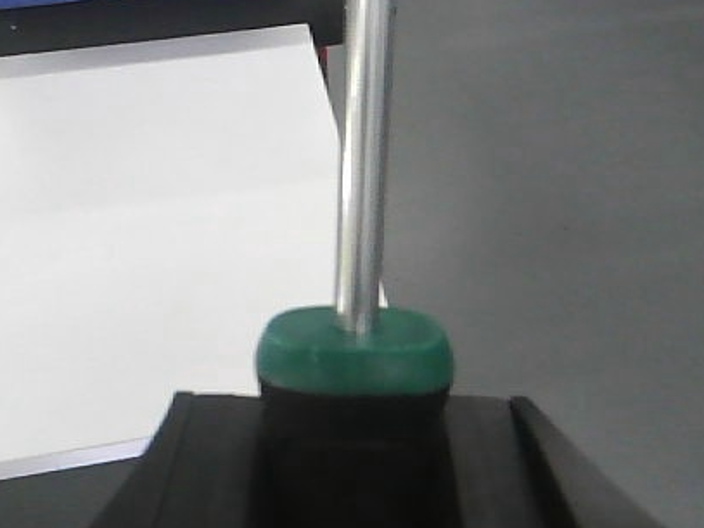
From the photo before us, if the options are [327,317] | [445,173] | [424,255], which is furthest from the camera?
[445,173]

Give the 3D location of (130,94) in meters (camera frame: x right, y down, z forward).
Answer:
(-0.273, -0.209, 1.047)

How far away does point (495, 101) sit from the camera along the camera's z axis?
241.5 centimetres

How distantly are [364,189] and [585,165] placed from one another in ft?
7.053

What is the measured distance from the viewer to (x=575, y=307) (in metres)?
1.792

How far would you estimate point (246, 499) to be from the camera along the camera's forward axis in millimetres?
96

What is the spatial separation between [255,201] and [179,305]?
0.533 ft

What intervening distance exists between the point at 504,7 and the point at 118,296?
2.389m

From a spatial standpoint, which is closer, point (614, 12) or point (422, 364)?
point (422, 364)

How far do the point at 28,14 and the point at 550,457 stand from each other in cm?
120.0

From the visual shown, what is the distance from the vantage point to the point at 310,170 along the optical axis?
0.913 m

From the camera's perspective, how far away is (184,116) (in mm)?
1004

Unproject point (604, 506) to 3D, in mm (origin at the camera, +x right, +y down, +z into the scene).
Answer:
(26, 25, 90)

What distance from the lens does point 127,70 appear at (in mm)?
1096

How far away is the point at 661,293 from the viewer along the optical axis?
5.928 ft

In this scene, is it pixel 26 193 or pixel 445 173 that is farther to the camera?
pixel 445 173

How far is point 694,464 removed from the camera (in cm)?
149.5

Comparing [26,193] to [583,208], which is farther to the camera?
[583,208]

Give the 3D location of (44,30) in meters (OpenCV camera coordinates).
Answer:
(-0.413, -0.314, 1.142)

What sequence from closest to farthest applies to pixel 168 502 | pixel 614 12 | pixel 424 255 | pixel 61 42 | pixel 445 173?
pixel 168 502 → pixel 61 42 → pixel 424 255 → pixel 445 173 → pixel 614 12

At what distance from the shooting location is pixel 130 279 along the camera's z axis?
31.11 inches

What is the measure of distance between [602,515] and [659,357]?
5.560 ft

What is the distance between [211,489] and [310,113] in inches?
36.44
